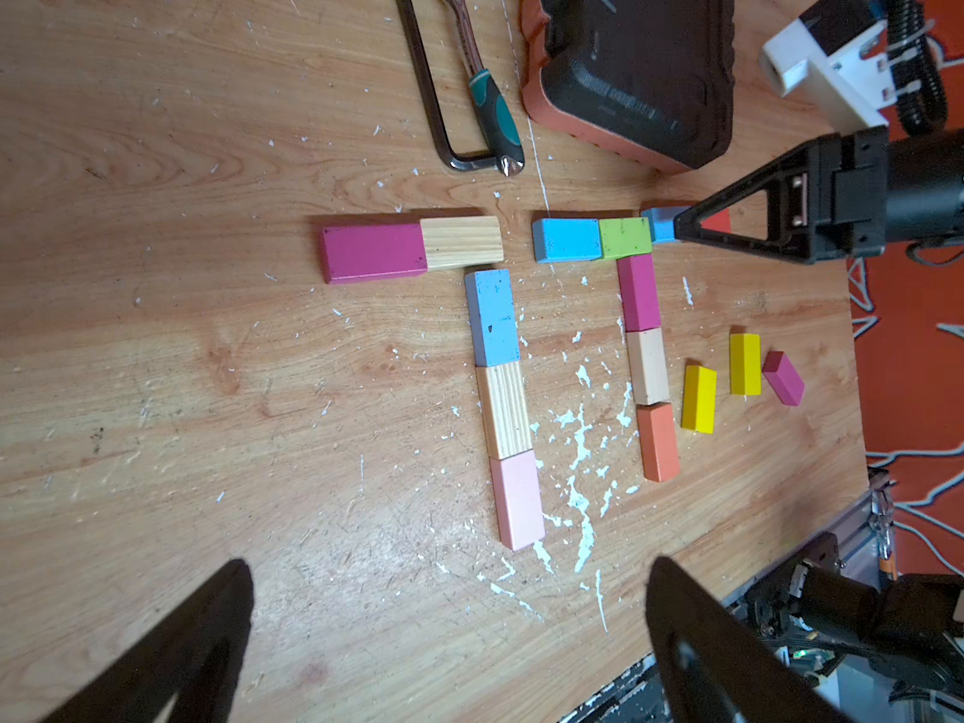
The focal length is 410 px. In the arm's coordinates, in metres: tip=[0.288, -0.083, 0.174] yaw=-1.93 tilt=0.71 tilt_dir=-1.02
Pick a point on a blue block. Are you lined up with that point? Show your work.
Blue block: pixel (488, 284)
Spot straight below the gripper: (321, 463)
Error right in the picture ≈ 0.104 m
Error up in the picture ≈ 0.104 m
Picture right, in the arm's axes = (cos(yaw), sin(yaw)) = (cos(-1.93), sin(-1.93)) = (-0.352, -0.936)
Picture up, in the arm's axes = (-sin(yaw), cos(yaw)) = (0.936, -0.352)
Move = error right × picture right + error up × picture up = 0.104 × (-0.352, -0.936) + 0.104 × (0.936, -0.352) = (0.061, -0.134) m
Target = tip + move = (0.288, -0.083) + (0.061, -0.134) = (0.349, -0.217) m
Distance to move = √(0.061² + (-0.134)²) = 0.147 m
Lined up (within 0.02 m)? 0.147 ≥ 0.02, so no
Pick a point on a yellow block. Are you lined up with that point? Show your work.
Yellow block: pixel (697, 420)
Spot straight below the gripper: (321, 463)
Error right in the picture ≈ 0.340 m
Error up in the picture ≈ 0.008 m
Picture right, in the arm's axes = (cos(yaw), sin(yaw)) = (cos(-1.93), sin(-1.93)) = (-0.352, -0.936)
Picture up, in the arm's axes = (-sin(yaw), cos(yaw)) = (0.936, -0.352)
Move = error right × picture right + error up × picture up = 0.340 × (-0.352, -0.936) + 0.008 × (0.936, -0.352) = (-0.112, -0.321) m
Target = tip + move = (0.288, -0.083) + (-0.112, -0.321) = (0.176, -0.404) m
Distance to move = √((-0.112)² + (-0.321)²) = 0.340 m
Lined up (within 0.02 m)? 0.340 ≥ 0.02, so no
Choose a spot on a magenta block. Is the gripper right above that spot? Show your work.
Magenta block: pixel (364, 252)
Spot straight below the gripper: (321, 463)
Error right in the picture ≈ 0.019 m
Error up in the picture ≈ 0.114 m
Picture right, in the arm's axes = (cos(yaw), sin(yaw)) = (cos(-1.93), sin(-1.93)) = (-0.352, -0.936)
Picture up, in the arm's axes = (-sin(yaw), cos(yaw)) = (0.936, -0.352)
Move = error right × picture right + error up × picture up = 0.019 × (-0.352, -0.936) + 0.114 × (0.936, -0.352) = (0.100, -0.058) m
Target = tip + move = (0.288, -0.083) + (0.100, -0.058) = (0.388, -0.141) m
Distance to move = √(0.100² + (-0.058)²) = 0.116 m
Lined up (within 0.02 m)? 0.116 ≥ 0.02, so no
